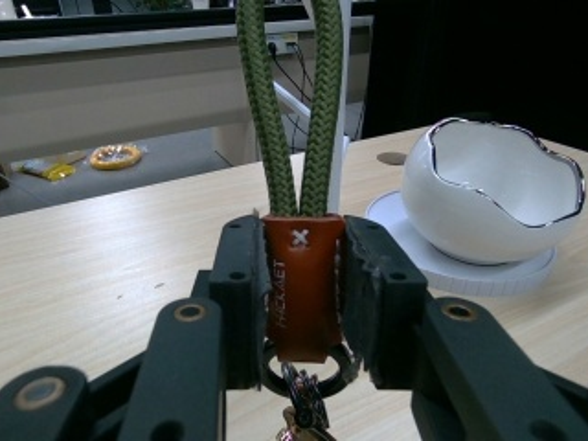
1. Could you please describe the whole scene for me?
A dark two-fingered gripper is holding a green braided cord by its reddish-brown tab, above a light wood-patterned table. A white bowl with a wavy, silvery rim sits on a round white base to the right. In the background there are some cables, a grey floor and a few yellowish items lying on it.
2. Is the small clasp at [304, 405] more than 4.2 centimetres from where the picture was taken? Reply YES or NO.
YES
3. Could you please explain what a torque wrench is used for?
A torque wrench is used to tighten a bolt or nut to a specific torque.
4. If I'm looking through this camera, how far away is the spot at pixel [542, 294]? Give it in cm.
33.8 centimetres
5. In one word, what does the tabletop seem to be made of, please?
Wood
6. how far between the small clasp at [304, 405] and the keychain at [302, 276]
Give it in cm.
2.9 centimetres
7. I need to know if the keychain at [302, 276] is closer than 16 centimetres to the camera. Reply YES or NO.
YES
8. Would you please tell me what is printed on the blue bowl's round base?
The bowl is white, not blue, and I see no printing on its base.
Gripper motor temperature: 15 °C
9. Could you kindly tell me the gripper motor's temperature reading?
15 °C
